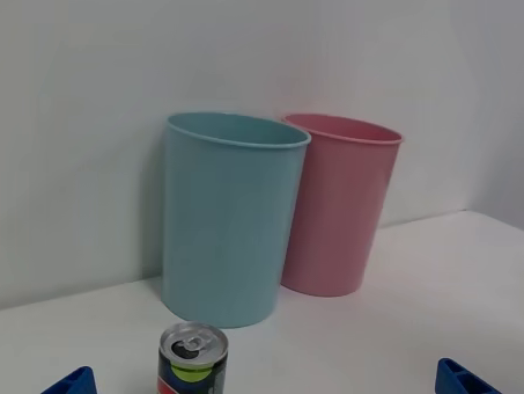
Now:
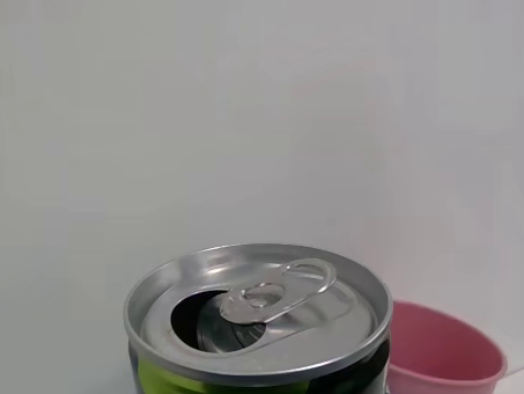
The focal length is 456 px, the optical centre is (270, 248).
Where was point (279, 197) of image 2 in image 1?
[241, 11]
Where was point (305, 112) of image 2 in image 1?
out of view
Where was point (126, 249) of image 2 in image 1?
[133, 35]
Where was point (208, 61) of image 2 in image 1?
out of view
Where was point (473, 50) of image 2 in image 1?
out of view
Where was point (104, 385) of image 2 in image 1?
[123, 139]
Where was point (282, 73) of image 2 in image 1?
out of view
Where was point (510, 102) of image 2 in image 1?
out of view
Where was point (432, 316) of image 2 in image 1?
[365, 124]
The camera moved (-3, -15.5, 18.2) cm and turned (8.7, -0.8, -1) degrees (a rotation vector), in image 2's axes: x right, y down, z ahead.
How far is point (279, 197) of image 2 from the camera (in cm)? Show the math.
Match in image 1: (241, 11)
Lens distortion: small
Corrected for the turn = (241, 11) rotated by (-8.7, 0.8, 1) degrees = (252, 93)
Shift in y = 93 - 197 = -104 px
Pixels from centre = 93 - 248 = -155 px
Depth = (focal length * move down - pixels from centre * move ahead) / shift = (456 * (-15.5) - (-155) * 18.2) / (-104) = (-7068 - (-2821)) / (-104) = -4247 / (-104) = 40.8 cm
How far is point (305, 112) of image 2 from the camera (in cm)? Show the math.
Match in image 1: out of view, so can't triangulate
Estimated depth ≈ 39.1 cm
